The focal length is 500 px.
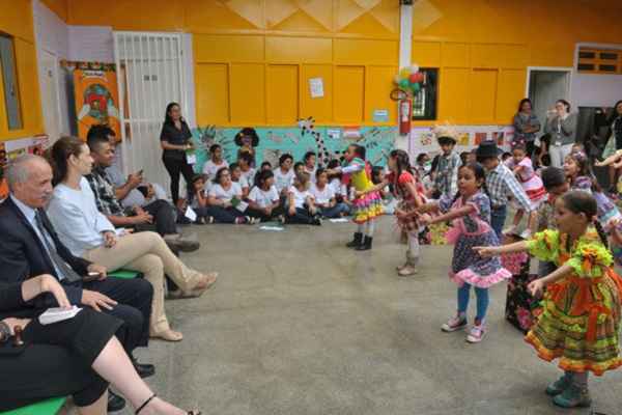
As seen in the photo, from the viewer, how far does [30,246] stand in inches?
89.4

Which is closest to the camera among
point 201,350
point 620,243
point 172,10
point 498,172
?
point 620,243

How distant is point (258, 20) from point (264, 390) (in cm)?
694

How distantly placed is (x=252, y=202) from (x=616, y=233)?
513cm

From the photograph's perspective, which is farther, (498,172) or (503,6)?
(503,6)

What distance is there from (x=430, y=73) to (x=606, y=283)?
7.48 m

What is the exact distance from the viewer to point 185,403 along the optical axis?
2.66 meters

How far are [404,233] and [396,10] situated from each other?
4.82 meters

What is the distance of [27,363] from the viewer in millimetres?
1954

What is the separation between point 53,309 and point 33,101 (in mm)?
4194

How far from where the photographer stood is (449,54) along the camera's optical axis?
30.3 ft

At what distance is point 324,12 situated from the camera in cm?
856

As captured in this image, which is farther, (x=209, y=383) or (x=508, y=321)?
(x=508, y=321)

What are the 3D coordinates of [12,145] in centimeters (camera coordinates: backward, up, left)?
(-461, 57, 277)

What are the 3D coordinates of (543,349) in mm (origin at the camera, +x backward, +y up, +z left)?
(-2533, -724, -1190)

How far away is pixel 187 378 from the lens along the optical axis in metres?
2.90

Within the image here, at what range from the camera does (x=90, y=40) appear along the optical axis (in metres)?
7.69

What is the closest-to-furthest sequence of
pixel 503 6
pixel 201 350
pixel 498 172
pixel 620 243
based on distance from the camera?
pixel 620 243
pixel 201 350
pixel 498 172
pixel 503 6

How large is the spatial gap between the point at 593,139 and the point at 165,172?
8031 millimetres

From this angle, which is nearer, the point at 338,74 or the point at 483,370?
the point at 483,370

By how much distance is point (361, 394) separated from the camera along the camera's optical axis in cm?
273

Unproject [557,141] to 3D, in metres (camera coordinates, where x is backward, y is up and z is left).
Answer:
(-8.73, 1.16, -4.34)

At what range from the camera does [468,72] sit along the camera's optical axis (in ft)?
30.9
